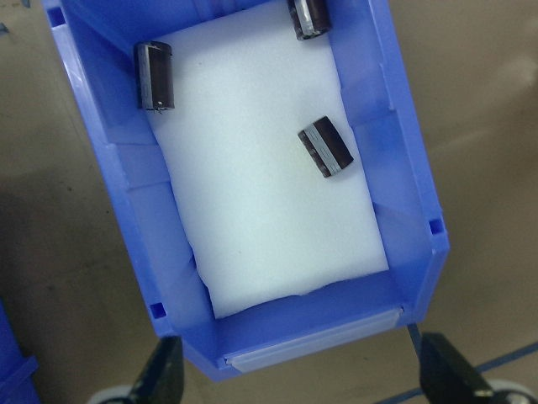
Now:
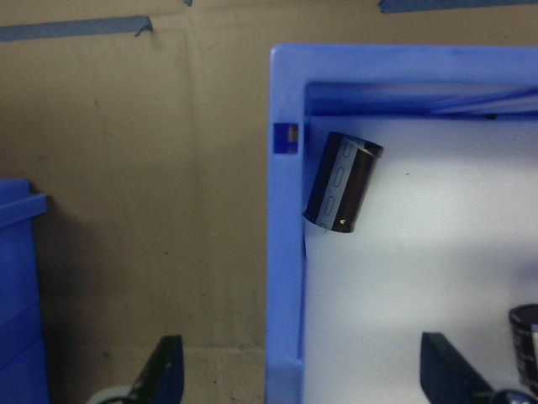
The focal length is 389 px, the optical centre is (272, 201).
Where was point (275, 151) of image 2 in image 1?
[53, 26]
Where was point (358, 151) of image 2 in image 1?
[149, 48]
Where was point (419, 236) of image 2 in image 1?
[226, 102]
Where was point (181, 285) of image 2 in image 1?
[89, 209]
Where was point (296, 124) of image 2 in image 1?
[59, 8]
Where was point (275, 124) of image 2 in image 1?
[49, 10]
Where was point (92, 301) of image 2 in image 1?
[26, 248]
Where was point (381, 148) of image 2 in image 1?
[168, 46]
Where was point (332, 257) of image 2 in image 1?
[176, 138]
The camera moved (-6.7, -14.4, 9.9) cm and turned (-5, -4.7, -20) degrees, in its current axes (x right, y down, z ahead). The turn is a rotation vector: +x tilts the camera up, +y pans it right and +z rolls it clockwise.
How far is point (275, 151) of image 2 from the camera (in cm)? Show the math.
Same point in image 1: (53, 26)
Lens distortion: small
Without the rotation = (53, 26) rotated by (5, 4.7, 20) degrees = (161, -70)
Shift in y = -70 - 151 = -221 px
Pixels from centre = -70 - 201 = -271 px
Depth = (focal length * move down - pixels from centre * move ahead) / shift = (389 * (-14.4) - (-271) * 9.9) / (-221) = (-5601.6 - (-2682.9)) / (-221) = -2918.7 / (-221) = 13.2 cm
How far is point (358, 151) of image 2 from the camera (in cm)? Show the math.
Same point in image 1: (149, 48)
Lens distortion: small
Without the rotation = (149, 48) rotated by (5, 4.7, 20) degrees = (245, -18)
Shift in y = -18 - 151 = -169 px
Pixels from centre = -18 - 201 = -219 px
Depth = (focal length * move down - pixels from centre * move ahead) / shift = (389 * (-14.4) - (-219) * 9.9) / (-169) = (-5601.6 - (-2168.1)) / (-169) = -3433.5 / (-169) = 20.3 cm
